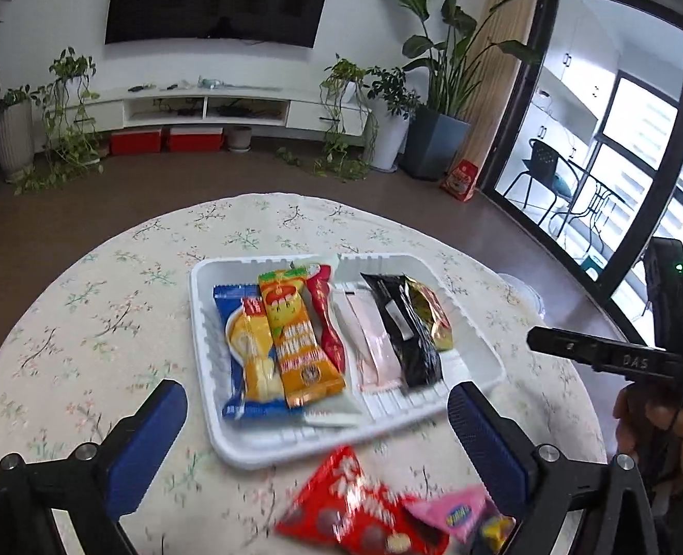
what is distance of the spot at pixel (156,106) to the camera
5.5 feet
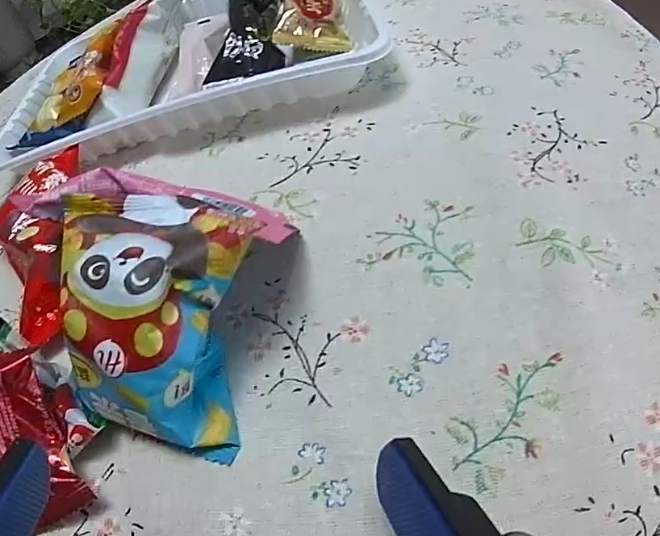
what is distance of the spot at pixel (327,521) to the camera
0.4 feet
